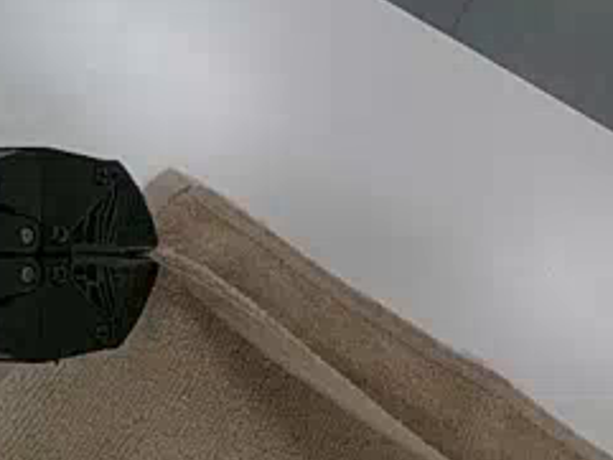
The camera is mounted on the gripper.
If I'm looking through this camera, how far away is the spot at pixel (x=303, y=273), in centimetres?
The camera is 27.0 cm from the spot at pixel (x=303, y=273).
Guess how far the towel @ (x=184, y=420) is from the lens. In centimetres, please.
About 22.8 cm from the camera.
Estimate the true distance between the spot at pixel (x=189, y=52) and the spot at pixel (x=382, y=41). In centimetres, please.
About 11.6 cm apart.
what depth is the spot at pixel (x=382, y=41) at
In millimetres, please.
Roughly 338 mm.
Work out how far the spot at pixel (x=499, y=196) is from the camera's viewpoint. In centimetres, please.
Close to 31.6 cm.
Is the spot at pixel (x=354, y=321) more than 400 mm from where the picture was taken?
No.
